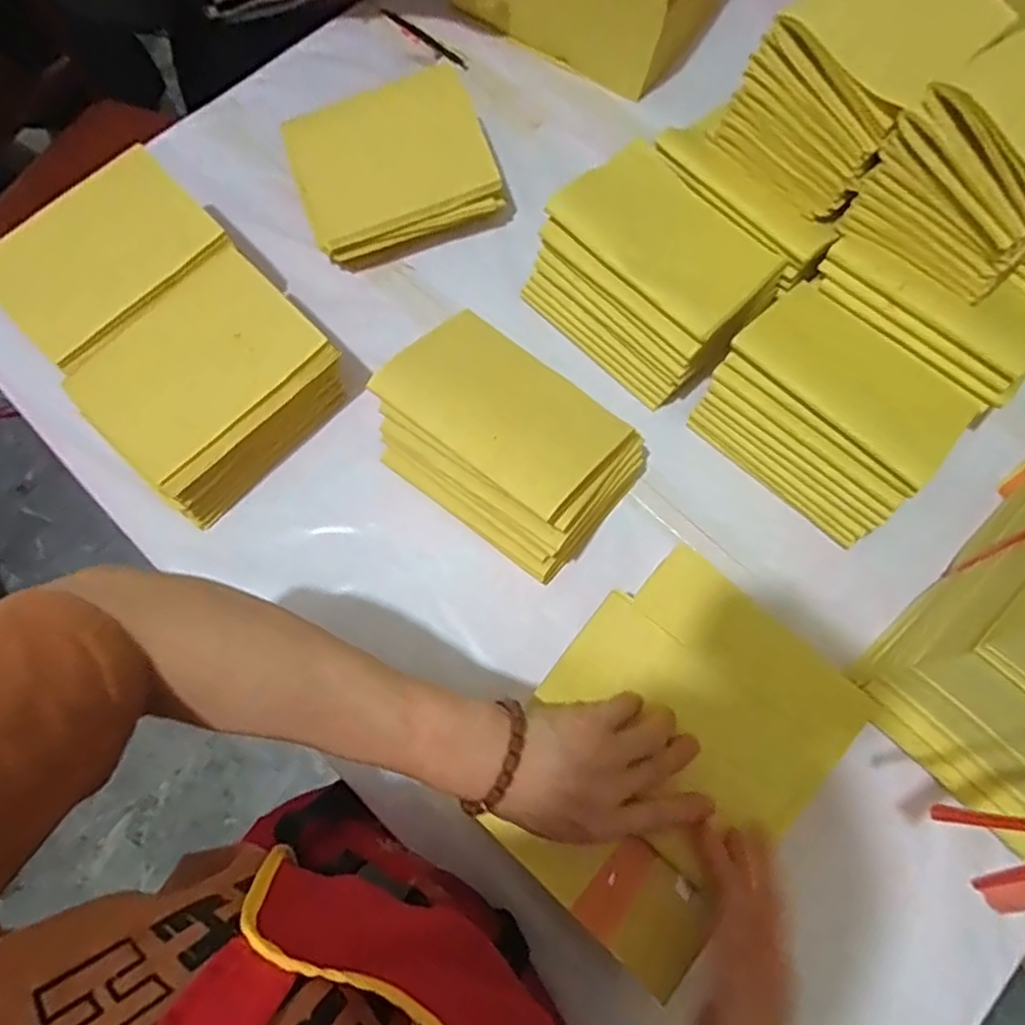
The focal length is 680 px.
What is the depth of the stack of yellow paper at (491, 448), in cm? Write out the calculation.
Opposite edges: (388, 361), (601, 524)
True size: about 20.1 cm
Size in the image = sqrt((601 - 388)^2 + (524 - 361)^2) = 268 px
Distance = focal length * true size / size in the image = 680 * 20.1 / 268 = 51.0 cm
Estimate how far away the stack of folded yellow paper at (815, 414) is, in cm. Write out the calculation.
Opposite edges: (735, 336), (925, 485)
True size: about 17.8 cm
Size in the image = sqrt((925 - 735)^2 + (485 - 336)^2) = 241 px
Distance = focal length * true size / size in the image = 680 * 17.8 / 241 = 50.2 cm
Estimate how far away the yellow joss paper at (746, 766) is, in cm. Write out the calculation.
Opposite edges: (773, 619), (561, 905)
True size: about 22.7 cm
Size in the image = sqrt((773 - 561)^2 + (905 - 619)^2) = 356 px
Distance = focal length * true size / size in the image = 680 * 22.7 / 356 = 43.4 cm
